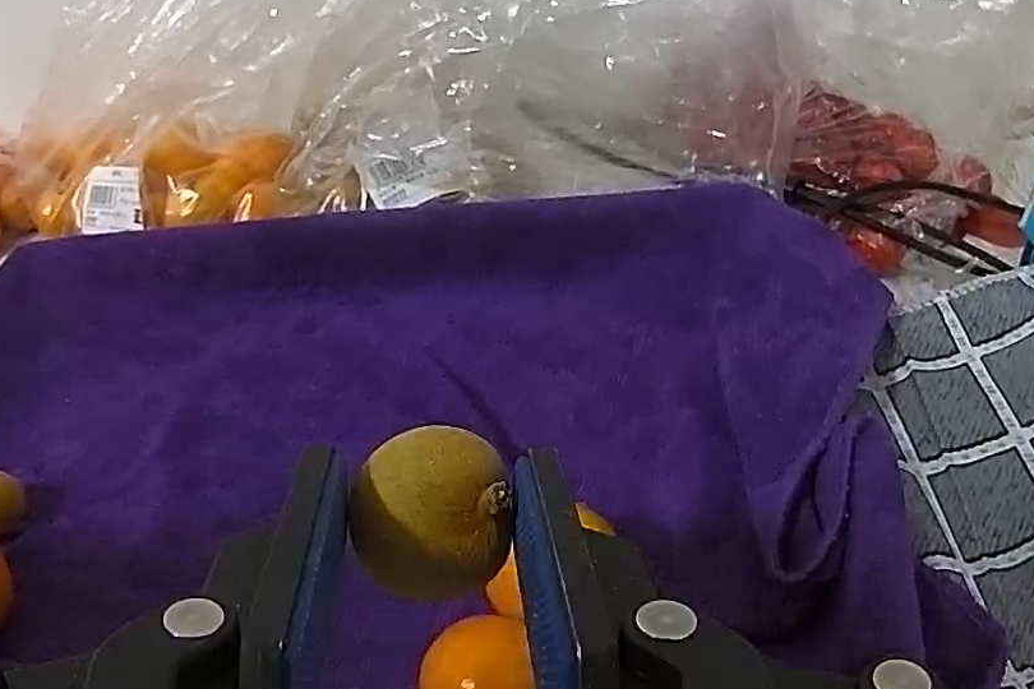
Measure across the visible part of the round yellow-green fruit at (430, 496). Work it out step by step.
True size ≈ 2.7 cm
Opposite edges: (430, 425), (430, 601)
Size in the image = 601 − 425 = 176 px
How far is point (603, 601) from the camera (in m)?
0.08
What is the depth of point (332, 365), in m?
0.28
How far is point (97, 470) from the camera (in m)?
0.26
